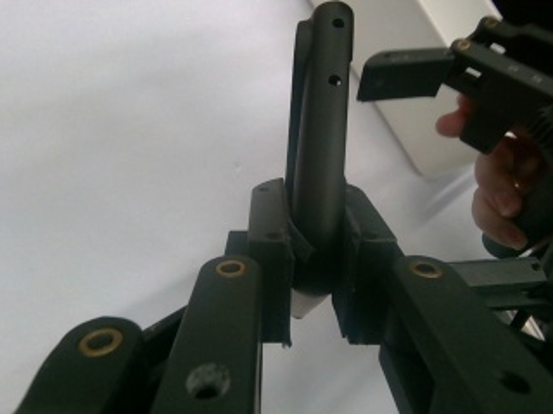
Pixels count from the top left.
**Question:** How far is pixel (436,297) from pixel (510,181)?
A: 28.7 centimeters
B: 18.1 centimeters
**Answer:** B

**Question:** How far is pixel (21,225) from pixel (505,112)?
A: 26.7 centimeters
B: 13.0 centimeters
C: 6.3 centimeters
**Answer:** A

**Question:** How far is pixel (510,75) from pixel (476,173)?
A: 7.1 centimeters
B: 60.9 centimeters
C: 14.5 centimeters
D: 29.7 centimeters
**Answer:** A

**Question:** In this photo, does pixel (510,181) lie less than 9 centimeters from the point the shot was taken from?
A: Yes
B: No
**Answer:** B

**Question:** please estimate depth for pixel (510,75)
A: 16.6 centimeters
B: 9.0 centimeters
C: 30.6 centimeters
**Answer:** A

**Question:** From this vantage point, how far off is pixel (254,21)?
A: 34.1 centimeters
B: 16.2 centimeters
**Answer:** A

